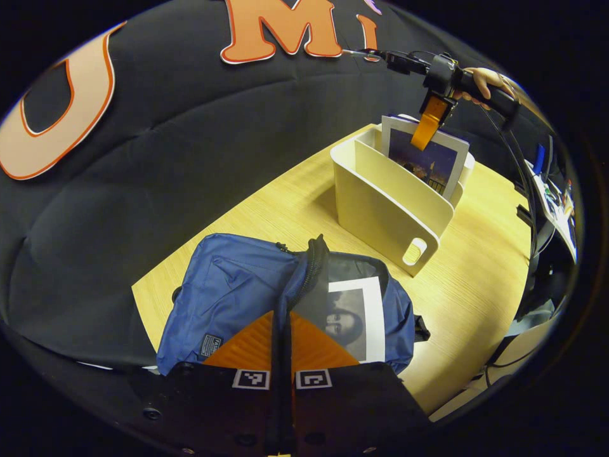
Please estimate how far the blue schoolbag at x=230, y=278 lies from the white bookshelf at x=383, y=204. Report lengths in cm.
29.3 cm
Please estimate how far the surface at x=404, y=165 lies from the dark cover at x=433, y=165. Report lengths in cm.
6.2 cm
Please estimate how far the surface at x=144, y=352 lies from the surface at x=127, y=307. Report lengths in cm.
19.9 cm
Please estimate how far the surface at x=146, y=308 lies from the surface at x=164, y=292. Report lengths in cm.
8.4 cm
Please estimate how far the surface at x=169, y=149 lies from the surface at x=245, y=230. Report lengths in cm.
28.7 cm
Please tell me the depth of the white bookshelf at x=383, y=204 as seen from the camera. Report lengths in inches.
11.9 in
